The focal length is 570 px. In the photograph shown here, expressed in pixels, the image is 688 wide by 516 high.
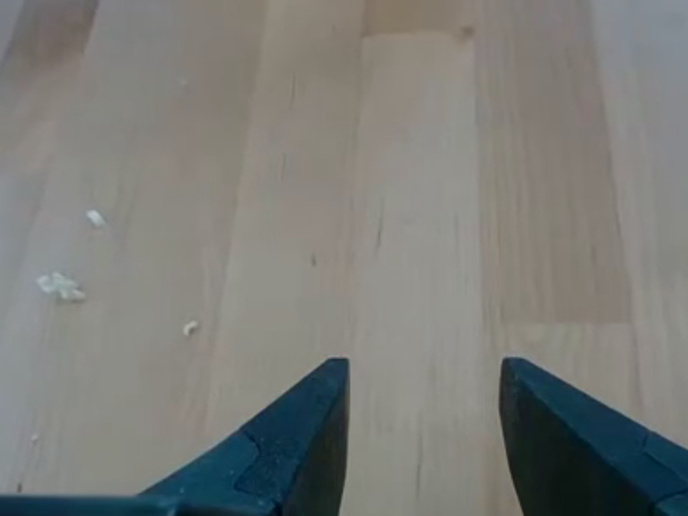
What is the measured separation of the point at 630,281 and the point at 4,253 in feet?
0.799

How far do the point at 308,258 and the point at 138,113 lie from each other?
0.371ft

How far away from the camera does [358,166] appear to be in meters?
0.222

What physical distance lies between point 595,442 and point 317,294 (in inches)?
5.54

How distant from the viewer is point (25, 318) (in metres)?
0.229

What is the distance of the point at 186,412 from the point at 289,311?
0.161 ft

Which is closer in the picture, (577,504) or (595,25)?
(577,504)

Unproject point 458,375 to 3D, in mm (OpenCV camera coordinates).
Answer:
(37, 38, 180)

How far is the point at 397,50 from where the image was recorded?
9.49 inches

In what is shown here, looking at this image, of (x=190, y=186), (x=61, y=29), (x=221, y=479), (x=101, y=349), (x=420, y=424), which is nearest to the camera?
(x=221, y=479)

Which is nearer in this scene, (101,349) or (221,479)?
(221,479)

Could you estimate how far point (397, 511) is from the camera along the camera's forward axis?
168 millimetres

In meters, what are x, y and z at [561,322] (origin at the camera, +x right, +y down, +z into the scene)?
(0.070, 0.021, 0.179)

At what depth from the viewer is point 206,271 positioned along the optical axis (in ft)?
0.717

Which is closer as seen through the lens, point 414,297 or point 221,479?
point 221,479

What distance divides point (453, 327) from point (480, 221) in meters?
0.040

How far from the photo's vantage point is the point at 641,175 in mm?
193

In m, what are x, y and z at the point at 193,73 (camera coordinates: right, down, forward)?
(-0.067, -0.083, 0.263)

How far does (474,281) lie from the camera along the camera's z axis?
0.629 feet

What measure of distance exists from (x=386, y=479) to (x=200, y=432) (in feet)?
0.214

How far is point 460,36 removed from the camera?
0.236 m

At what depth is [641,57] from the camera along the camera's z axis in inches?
8.37

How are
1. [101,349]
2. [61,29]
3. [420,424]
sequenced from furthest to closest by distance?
[61,29] → [101,349] → [420,424]
